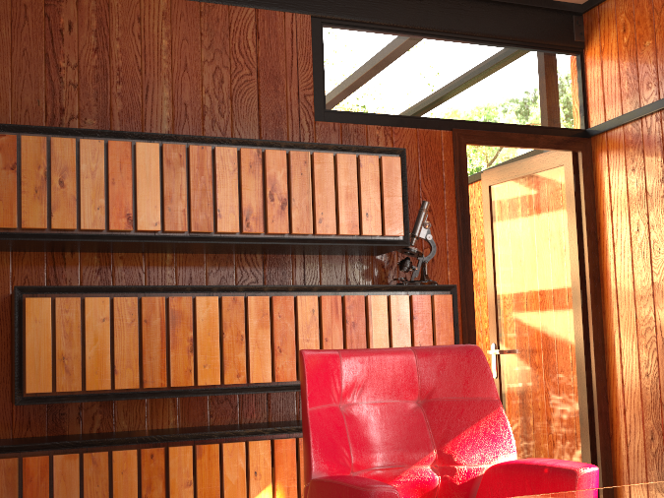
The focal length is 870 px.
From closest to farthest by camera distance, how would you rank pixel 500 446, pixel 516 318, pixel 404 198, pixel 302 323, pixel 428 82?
pixel 500 446 → pixel 302 323 → pixel 404 198 → pixel 428 82 → pixel 516 318

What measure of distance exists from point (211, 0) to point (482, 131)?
1312mm

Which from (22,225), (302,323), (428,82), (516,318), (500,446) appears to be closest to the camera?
(500,446)

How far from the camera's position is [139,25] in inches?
135

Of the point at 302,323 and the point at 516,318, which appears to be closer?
the point at 302,323

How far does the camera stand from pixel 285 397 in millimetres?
3455

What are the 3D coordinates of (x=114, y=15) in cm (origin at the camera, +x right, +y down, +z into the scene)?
(-84, -90, 341)

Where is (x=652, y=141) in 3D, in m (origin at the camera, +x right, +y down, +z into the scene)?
(1.38, -0.46, 3.78)

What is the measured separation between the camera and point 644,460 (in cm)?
378

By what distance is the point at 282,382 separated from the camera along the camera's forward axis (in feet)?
10.4

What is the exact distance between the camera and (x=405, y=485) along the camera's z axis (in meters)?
2.41

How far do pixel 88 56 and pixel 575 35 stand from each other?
7.49 feet

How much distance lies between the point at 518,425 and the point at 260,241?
1.98m

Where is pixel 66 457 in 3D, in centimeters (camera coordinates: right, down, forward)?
(-87, 68, 283)

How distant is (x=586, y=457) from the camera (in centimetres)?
404

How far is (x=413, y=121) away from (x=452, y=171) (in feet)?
0.92

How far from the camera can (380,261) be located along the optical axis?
369 centimetres

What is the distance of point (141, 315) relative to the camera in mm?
3004

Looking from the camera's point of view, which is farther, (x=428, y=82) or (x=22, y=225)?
(x=428, y=82)

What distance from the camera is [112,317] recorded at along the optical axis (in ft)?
9.74

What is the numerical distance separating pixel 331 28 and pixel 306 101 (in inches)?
14.4

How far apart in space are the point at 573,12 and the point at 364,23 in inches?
43.3

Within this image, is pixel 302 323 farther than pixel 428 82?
No
